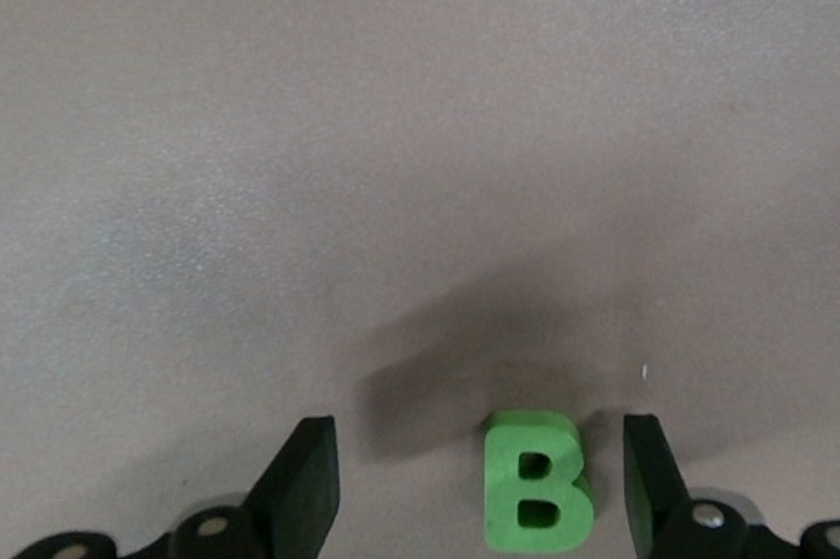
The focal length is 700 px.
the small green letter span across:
23 millimeters
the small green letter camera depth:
165 millimeters
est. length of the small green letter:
33 millimeters
